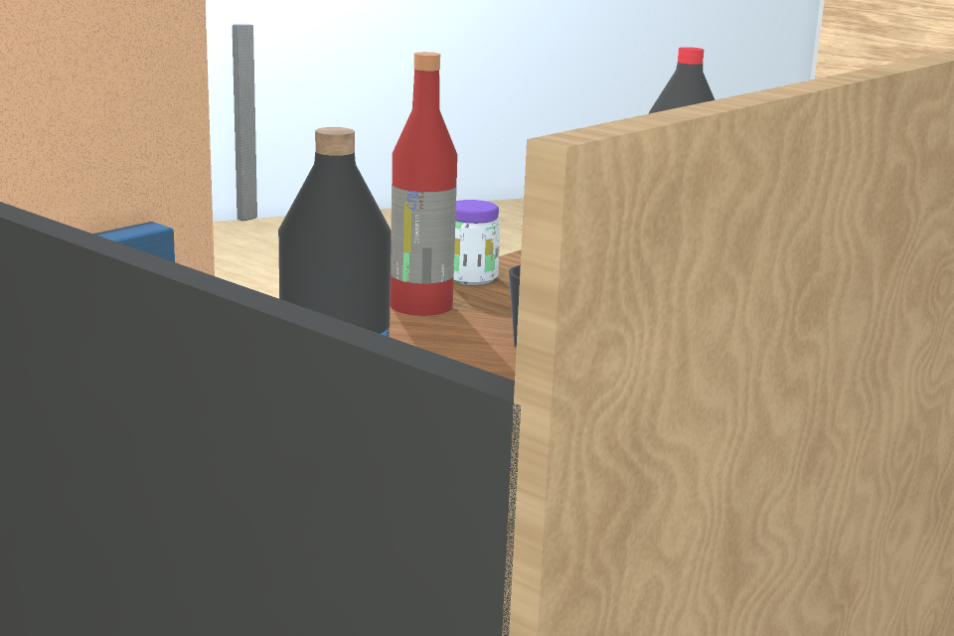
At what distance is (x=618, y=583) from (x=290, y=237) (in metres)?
0.454

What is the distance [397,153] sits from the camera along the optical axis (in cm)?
146.9

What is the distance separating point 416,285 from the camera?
4.927 ft

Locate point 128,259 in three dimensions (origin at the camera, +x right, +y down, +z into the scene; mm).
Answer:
(-197, -33, 725)

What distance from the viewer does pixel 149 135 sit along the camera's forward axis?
2.936 meters

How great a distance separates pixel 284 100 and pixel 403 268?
9.157 feet

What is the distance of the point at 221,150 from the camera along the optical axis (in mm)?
4127

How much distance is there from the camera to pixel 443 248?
1.497 meters

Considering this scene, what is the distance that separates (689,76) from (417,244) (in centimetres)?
37.9

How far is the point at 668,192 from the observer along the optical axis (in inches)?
22.38

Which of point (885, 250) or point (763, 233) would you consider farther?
point (885, 250)

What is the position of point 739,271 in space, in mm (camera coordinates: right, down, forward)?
(131, -23, 640)

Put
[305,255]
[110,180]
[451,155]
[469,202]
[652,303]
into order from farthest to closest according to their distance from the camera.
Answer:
[110,180], [469,202], [451,155], [305,255], [652,303]

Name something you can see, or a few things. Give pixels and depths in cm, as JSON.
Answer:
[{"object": "bottle", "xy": [423, 202], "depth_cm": 146.8}]

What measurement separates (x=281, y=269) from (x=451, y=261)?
0.534 m

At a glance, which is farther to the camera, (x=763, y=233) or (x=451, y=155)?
(x=451, y=155)

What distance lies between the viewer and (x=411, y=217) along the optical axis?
147.6 cm

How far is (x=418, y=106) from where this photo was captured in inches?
57.32
